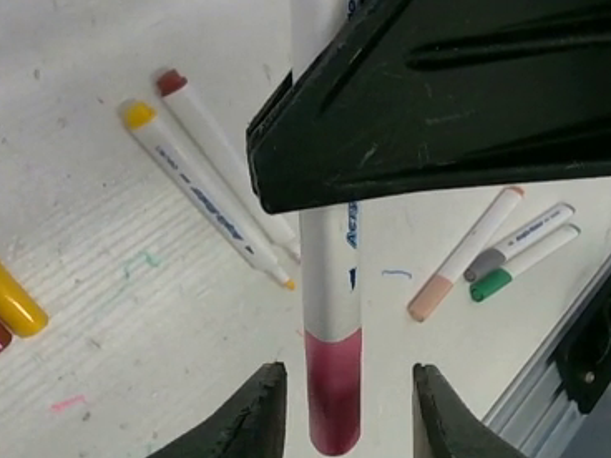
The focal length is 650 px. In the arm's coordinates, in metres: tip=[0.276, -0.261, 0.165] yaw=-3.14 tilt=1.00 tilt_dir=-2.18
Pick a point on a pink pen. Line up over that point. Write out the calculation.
Pink pen: at (331, 272)
Where the gripper would land: (112, 295)
Error right in the picture ~ -0.015 m (as if seen from straight overhead; perspective puts the point's pixel right of the landing spot)
Error up in the picture ~ 0.024 m
Picture right, in the arm's axes = (cos(yaw), sin(yaw)) = (cos(-3.14), sin(-3.14)) = (-1.000, -0.002)
Picture up, in the arm's axes = (-sin(yaw), cos(yaw)) = (0.002, -1.000)
Move = error right * picture right + error up * picture up = -0.015 * (-1.000, -0.002) + 0.024 * (0.002, -1.000) = (0.015, -0.024) m
Target = tip + move = (0.276, -0.261) + (0.015, -0.024) = (0.291, -0.285) m
Distance to move = sqrt(0.015**2 + (-0.024)**2) = 0.028 m
Already lined up (within 0.02 m)? 0.028 >= 0.02, so no
